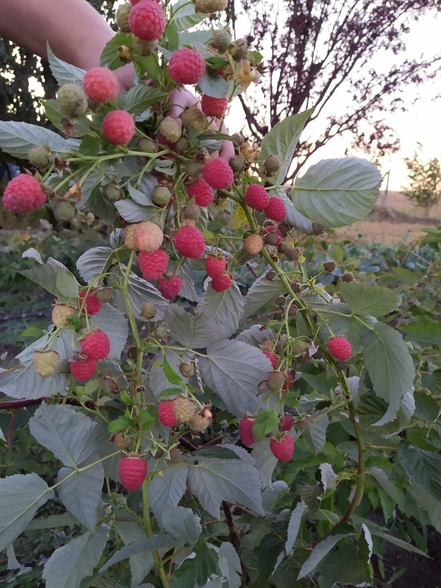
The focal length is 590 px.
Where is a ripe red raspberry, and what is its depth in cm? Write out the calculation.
Pixel: (186, 66)
Edge pixels: (167, 71), (204, 61)
Size in the image = √((204 − 167)² + (71 − 61)²) = 38 px
True size ≈ 2.2 cm
Distance from the camera = focal length × true size / size in the image = 590 × 2.2 / 38 = 34.2 cm
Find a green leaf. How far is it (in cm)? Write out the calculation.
Pixel: (387, 366)
Edge pixels: (380, 323), (394, 417)
Size in the image = √((394 − 380)² + (417 − 323)²) = 95 px
True size ≈ 6.9 cm
Distance from the camera = focal length × true size / size in the image = 590 × 6.9 / 95 = 42.9 cm
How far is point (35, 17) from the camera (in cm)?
57.9
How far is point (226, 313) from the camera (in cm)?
46.8
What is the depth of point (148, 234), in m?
0.340
